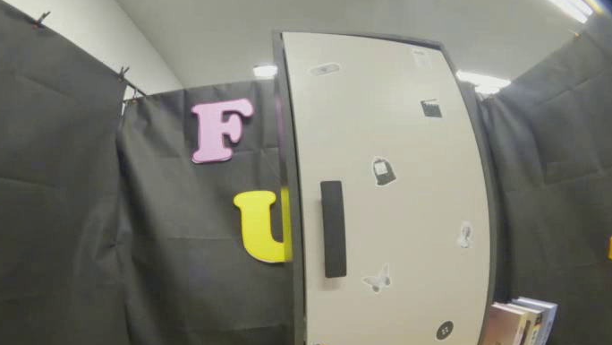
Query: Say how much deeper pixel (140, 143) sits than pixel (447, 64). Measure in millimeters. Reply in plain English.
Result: I'd say 540 mm.
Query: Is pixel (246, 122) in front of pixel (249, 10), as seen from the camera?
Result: Yes
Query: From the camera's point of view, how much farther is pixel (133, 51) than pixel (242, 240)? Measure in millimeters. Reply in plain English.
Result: Roughly 765 mm farther from the camera.
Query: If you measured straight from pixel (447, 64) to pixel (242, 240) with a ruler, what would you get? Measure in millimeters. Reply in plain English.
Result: Close to 866 mm.
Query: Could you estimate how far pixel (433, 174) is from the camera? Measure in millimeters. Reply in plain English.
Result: Pixel (433, 174) sits about 429 mm away.
